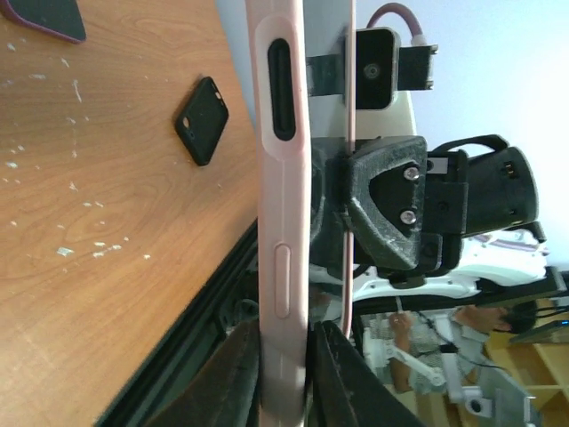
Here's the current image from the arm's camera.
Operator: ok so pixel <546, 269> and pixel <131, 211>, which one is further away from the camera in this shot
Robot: Pixel <546, 269>
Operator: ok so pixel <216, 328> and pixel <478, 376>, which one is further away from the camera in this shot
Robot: Pixel <478, 376>
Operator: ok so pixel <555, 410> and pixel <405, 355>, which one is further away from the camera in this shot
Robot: Pixel <555, 410>
